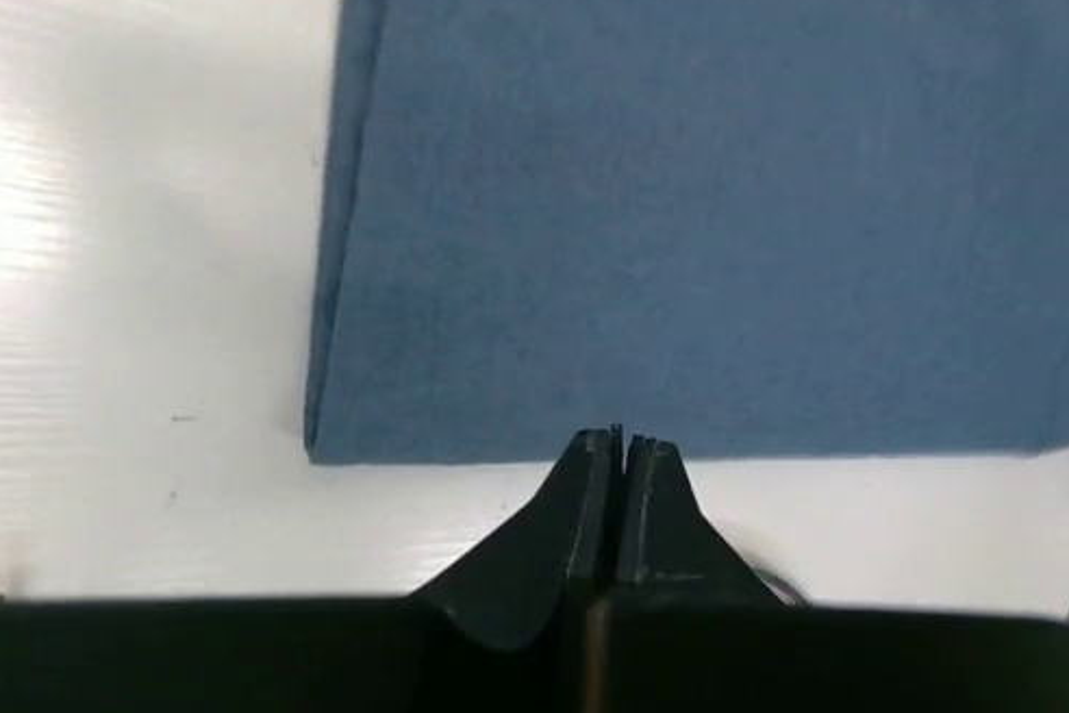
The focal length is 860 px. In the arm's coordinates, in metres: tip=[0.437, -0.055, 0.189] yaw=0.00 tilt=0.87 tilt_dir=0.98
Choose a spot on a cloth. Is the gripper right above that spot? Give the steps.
Cloth: pixel (739, 146)
Spot straight below the gripper: (363, 325)
Offset right in the picture ≈ 0.160 m
Offset up in the picture ≈ 0.064 m
Picture right, in the arm's axes = (cos(yaw), sin(yaw)) = (cos(0.00), sin(0.00)) = (1.000, 0.000)
Picture up, in the arm's axes = (-sin(yaw), cos(yaw)) = (0.000, 1.000)
Move = offset right · picture right + offset up · picture up = 0.160 · (1.000, 0.000) + 0.064 · (0.000, 1.000) = (0.160, 0.064) m
New position = tip + move = (0.437, -0.055) + (0.160, 0.064) = (0.597, 0.009) m
Length of the move = √(0.160² + 0.064²) = 0.172 m
Lined up (within 0.02 m)? 0.172 ≥ 0.02, so no
